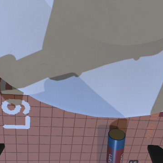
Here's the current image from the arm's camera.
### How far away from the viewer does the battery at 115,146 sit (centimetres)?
It's roughly 14.6 centimetres from the lens.

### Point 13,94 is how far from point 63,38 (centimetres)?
My estimate is 5.6 centimetres.

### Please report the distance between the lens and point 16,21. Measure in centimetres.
Close to 10.4 centimetres.

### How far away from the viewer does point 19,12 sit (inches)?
Maybe 4.1 inches.

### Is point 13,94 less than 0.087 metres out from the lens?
no

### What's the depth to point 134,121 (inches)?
About 6.1 inches from the camera.

